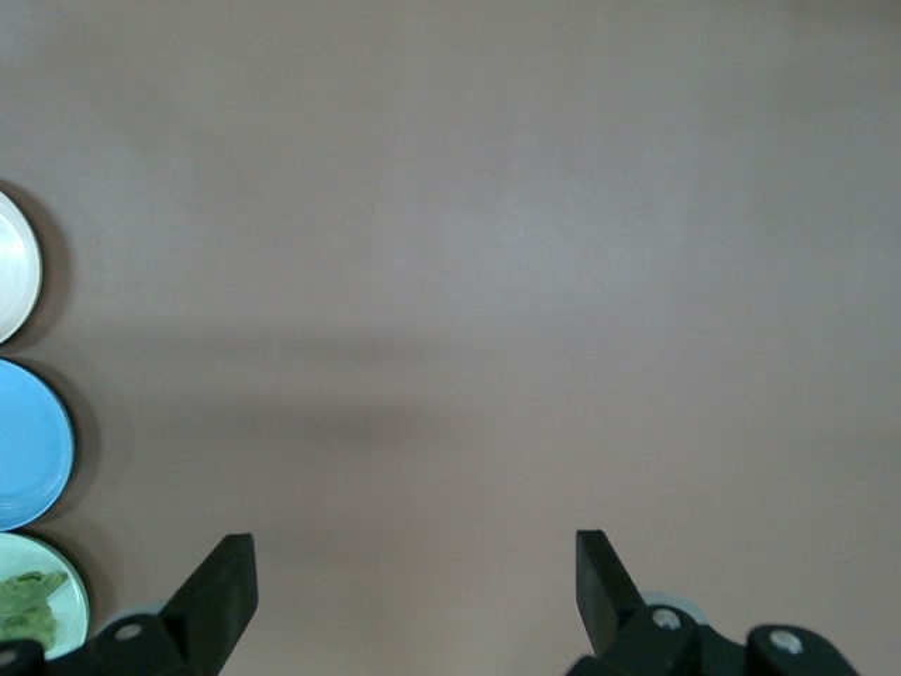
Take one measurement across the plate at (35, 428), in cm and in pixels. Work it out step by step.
Actual size ≈ 16.0 cm
Opposite edges: (37, 378), (37, 517)
Apparent size = 517 − 378 = 139 px
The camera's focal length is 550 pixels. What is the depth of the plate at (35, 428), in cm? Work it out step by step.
Distance = focal length × actual size / apparent size = 550 × 16.0 / 139 = 63.3 cm
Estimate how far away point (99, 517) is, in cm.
63.2
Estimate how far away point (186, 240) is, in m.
0.593
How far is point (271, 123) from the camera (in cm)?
57.8
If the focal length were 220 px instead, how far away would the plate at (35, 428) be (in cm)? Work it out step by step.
Distance = focal length × actual size / apparent size = 220 × 16.0 / 139 = 25.3 cm
